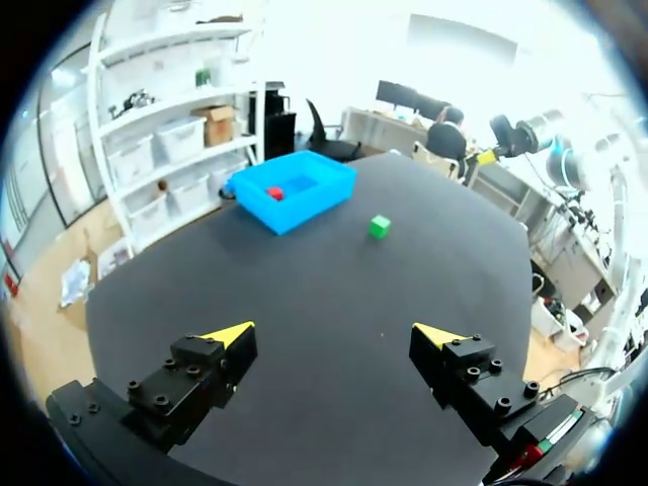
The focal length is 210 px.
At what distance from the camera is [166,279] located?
26.8cm

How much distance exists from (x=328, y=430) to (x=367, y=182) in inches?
23.02

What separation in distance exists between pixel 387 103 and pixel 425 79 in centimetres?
75.3

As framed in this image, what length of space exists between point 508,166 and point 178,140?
3247mm

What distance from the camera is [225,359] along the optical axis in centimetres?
7.1

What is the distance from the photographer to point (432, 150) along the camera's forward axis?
1.644 metres

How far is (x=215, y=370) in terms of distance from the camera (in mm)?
62

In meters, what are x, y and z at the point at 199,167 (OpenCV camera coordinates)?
(-1.008, -0.608, 1.307)

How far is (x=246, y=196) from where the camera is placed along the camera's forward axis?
394 millimetres

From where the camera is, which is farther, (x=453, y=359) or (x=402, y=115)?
(x=402, y=115)

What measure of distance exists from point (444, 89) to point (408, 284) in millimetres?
3210

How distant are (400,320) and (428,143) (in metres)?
1.927

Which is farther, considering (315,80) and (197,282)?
(315,80)

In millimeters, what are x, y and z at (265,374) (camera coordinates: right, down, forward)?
(-78, 145, 206)

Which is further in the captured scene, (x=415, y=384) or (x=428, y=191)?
(x=428, y=191)

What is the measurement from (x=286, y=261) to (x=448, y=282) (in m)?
0.293

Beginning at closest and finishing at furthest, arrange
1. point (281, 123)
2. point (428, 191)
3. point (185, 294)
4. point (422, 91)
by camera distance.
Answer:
point (185, 294) → point (428, 191) → point (281, 123) → point (422, 91)

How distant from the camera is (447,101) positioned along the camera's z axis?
215.9 cm

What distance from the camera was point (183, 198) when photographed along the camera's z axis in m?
1.155

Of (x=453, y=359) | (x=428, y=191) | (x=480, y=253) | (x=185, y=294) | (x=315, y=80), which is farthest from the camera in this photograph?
(x=315, y=80)

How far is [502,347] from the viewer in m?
0.254

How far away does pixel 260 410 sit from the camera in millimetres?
173

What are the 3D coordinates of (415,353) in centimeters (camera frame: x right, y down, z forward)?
(4.1, 5.3, 9.2)
